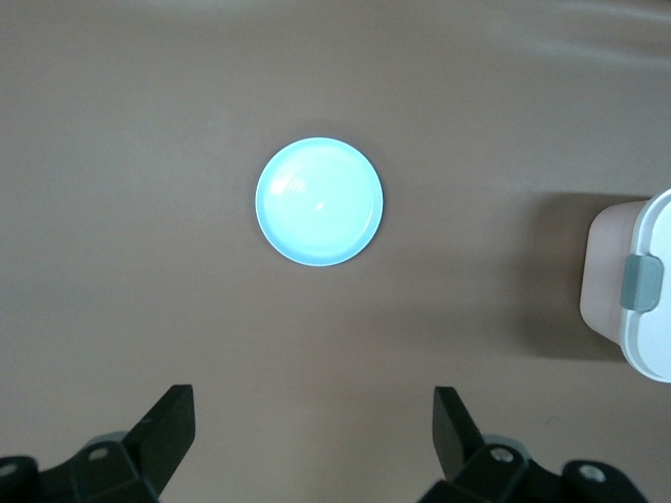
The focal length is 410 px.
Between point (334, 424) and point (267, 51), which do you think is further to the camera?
point (334, 424)

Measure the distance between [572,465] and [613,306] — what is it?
0.52 metres

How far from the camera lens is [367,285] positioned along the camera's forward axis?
24.56 inches

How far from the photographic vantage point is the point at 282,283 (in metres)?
0.62

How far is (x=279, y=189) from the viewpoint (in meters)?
0.60

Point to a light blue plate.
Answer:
[320, 201]

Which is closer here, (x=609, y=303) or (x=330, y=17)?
(x=609, y=303)

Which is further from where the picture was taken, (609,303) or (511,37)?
(511,37)

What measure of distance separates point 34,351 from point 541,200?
2.694 ft

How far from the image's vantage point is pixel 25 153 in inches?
23.71

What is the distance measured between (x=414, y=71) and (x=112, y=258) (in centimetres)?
53.3

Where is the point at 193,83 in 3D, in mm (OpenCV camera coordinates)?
(-213, -253, 591)

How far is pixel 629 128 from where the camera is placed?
0.60 meters

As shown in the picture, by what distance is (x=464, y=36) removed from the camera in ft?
1.91

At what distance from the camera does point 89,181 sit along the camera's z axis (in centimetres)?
60.7

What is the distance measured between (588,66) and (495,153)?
7.14 inches

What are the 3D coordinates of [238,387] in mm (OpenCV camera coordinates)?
(-159, 208, 642)

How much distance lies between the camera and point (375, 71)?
588mm
